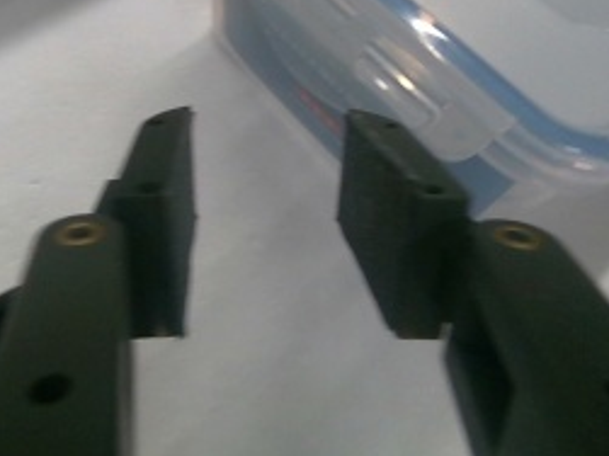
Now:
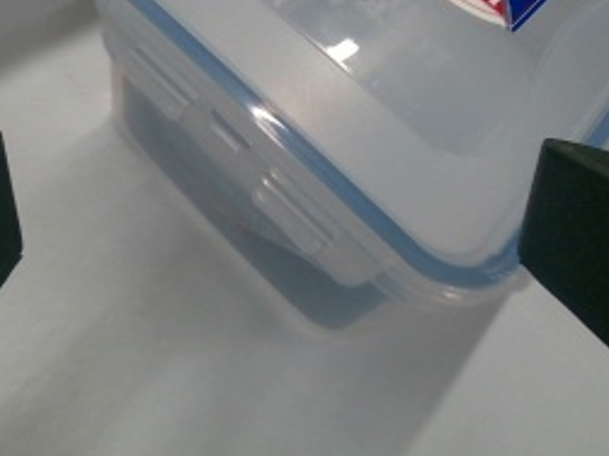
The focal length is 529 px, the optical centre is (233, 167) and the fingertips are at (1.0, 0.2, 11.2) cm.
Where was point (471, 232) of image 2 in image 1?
[608, 104]
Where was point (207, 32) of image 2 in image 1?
out of view
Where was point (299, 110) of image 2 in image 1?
out of view
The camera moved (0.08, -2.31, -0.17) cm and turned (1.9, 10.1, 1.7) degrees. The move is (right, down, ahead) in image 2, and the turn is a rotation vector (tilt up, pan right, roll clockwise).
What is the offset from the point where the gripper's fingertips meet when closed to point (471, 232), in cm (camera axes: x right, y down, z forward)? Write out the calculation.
Match in image 1: (608, 104)
Lens distortion: small
Without the rotation = (608, 104) rotated by (-1.9, -10.1, -1.7) degrees = (480, 118)
Shift in y = 118 - 232 = -114 px
Pixels from centre = 118 - 167 = -49 px
Depth = (focal length * move down - pixels from centre * move ahead) / shift = (529 * (-2.31) - (-49) * (-0.17)) / (-114) = (-1221.99 - 8.33) / (-114) = -1230.32 / (-114) = 10.8 cm
Right of the camera = (x - centre x) * depth / focal length = (471 - 233) * 10.8 / 529 = 4.9 cm
Down from the camera = (y - centre y) * depth / focal length = (232 - 167) * 10.8 / 529 = 1.3 cm
Offset = (right, down, depth) - fingertips = (4.9, 1.3, 10.8) - (1.0, 0.2, 11.2) = (3.9, 1.1, -0.4) cm
Between the fingers? maybe
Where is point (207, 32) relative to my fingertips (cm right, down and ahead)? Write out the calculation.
Match in image 1: out of view, so can't triangulate
Estimated depth ~ 12.6 cm
Right of the camera = (x - centre x) * depth / focal length = (207 - 233) * 12.6 / 529 = -0.6 cm
Down from the camera = (y - centre y) * depth / focal length = (32 - 167) * 12.6 / 529 = -3.2 cm
Offset = (right, down, depth) - fingertips = (-0.6, -3.2, 12.6) - (1.0, 0.2, 11.2) = (-1.6, -3.4, 1.4) cm
Between the fingers? no
